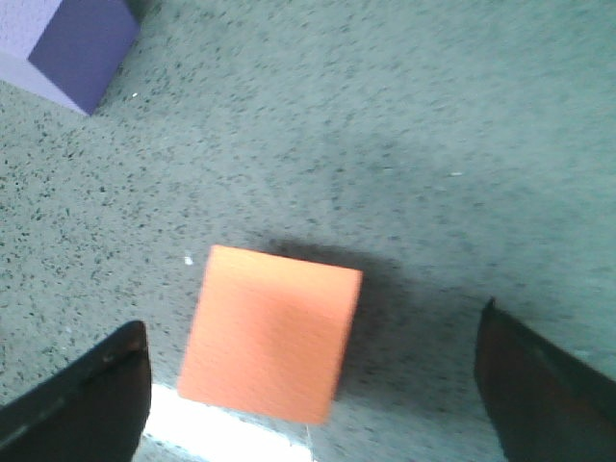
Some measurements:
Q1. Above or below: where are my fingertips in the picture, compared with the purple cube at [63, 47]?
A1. Below.

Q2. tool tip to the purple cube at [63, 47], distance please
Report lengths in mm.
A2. 192 mm.

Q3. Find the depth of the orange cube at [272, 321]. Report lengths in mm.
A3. 179 mm.

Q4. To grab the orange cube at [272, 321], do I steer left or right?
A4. Left.

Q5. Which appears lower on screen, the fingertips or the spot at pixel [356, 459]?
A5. The spot at pixel [356, 459].

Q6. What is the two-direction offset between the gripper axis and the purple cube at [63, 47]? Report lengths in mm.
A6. Left: 116 mm, then up: 68 mm.

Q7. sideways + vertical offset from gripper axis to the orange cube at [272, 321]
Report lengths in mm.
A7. Left: 16 mm, then down: 28 mm.

